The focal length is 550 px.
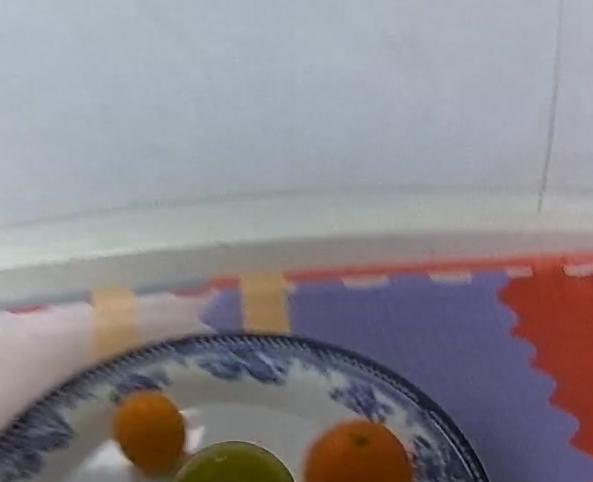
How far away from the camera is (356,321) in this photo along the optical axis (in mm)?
290

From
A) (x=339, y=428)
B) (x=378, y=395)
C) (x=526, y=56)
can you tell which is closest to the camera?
(x=339, y=428)

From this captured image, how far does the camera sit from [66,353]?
279 mm

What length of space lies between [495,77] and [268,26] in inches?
4.98

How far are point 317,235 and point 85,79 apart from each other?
0.153 metres

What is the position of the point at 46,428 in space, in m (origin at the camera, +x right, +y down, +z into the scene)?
(-0.114, 0.083, 0.220)

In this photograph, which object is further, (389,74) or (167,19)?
(389,74)

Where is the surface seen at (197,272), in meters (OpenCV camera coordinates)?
(-0.057, 0.017, 0.309)

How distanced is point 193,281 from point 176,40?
136 mm

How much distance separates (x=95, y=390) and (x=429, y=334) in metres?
0.175

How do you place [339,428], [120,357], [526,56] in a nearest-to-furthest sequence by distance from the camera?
1. [339,428]
2. [120,357]
3. [526,56]

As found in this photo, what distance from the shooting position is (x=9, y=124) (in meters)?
0.270

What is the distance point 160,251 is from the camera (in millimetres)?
302

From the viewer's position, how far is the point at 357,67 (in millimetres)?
279

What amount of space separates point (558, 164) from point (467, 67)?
88 millimetres

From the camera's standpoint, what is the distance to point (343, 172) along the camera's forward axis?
0.308 metres

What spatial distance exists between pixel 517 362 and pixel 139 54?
0.828 ft

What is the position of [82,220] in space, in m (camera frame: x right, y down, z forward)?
(-0.124, -0.015, 0.304)

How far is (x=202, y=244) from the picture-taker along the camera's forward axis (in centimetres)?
30.3

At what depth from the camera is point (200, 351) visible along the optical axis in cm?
26.6

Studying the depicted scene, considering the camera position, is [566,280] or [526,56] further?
[566,280]

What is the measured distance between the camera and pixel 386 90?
0.287m

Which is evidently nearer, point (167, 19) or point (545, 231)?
point (167, 19)
